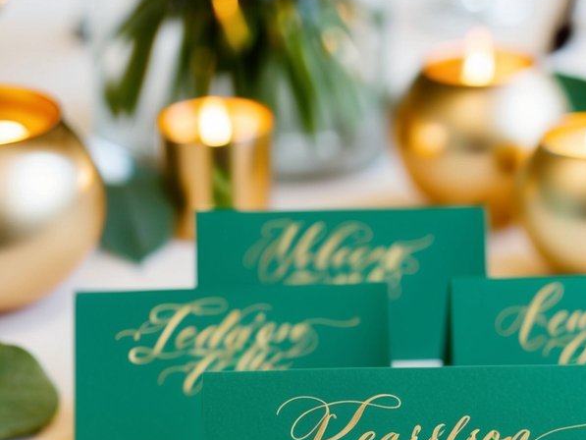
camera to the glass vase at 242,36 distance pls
79.9 centimetres or so.
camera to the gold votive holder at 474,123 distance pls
76.2 centimetres or so.
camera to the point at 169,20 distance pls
80.7 centimetres or so.
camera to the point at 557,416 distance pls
58.8 centimetres or so.
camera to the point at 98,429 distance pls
65.0 centimetres or so.
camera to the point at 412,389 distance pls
58.8 centimetres or so.
